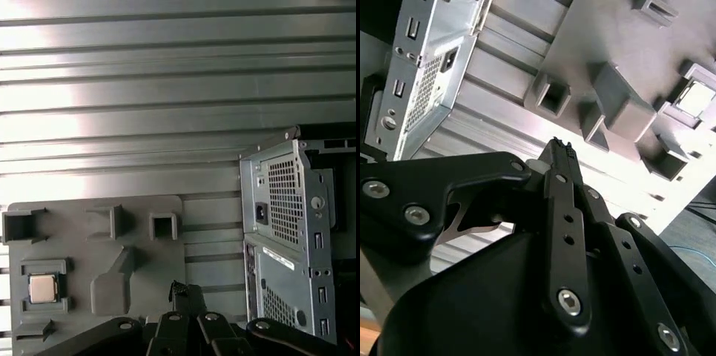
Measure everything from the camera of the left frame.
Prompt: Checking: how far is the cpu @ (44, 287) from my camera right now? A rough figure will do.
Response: 344 millimetres.

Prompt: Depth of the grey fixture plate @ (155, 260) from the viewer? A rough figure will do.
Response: 366 millimetres.

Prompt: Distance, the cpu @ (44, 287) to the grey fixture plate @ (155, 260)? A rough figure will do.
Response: 138 millimetres.

